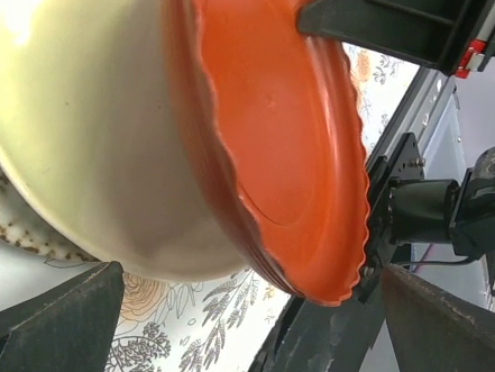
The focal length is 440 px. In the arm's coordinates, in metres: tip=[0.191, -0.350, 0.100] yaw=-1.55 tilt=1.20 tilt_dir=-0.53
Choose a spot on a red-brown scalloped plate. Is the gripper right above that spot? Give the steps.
Red-brown scalloped plate: pixel (265, 93)
Where the gripper would land: (250, 274)
Gap right in the image ≈ 0.032 m
Gap up in the image ≈ 0.074 m
Image right, in the arm's axes = (cos(yaw), sin(yaw)) = (cos(-1.55), sin(-1.55)) = (0.021, -1.000)
Image up, in the arm's axes = (-sin(yaw), cos(yaw)) = (1.000, 0.021)
Move = gap right × image right + gap up × image up = 0.032 × (0.021, -1.000) + 0.074 × (1.000, 0.021) = (0.075, -0.030) m
Goal = tip + move = (0.191, -0.350) + (0.075, -0.030) = (0.266, -0.380) m
Distance to move = √(0.075² + (-0.030)²) = 0.081 m
Lined up (within 0.02 m)? 0.081 ≥ 0.02, so no
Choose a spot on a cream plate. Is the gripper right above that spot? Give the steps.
Cream plate: pixel (51, 28)
Where the gripper would land: (250, 274)
Gap right in the image ≈ -0.042 m
Gap up in the image ≈ 0.085 m
Image right, in the arm's axes = (cos(yaw), sin(yaw)) = (cos(-1.55), sin(-1.55)) = (0.021, -1.000)
Image up, in the arm's axes = (-sin(yaw), cos(yaw)) = (1.000, 0.021)
Move = gap right × image right + gap up × image up = -0.042 × (0.021, -1.000) + 0.085 × (1.000, 0.021) = (0.084, 0.044) m
Goal = tip + move = (0.191, -0.350) + (0.084, 0.044) = (0.275, -0.306) m
Distance to move = √(0.084² + 0.044²) = 0.095 m
Lined up (within 0.02 m)? 0.095 ≥ 0.02, so no
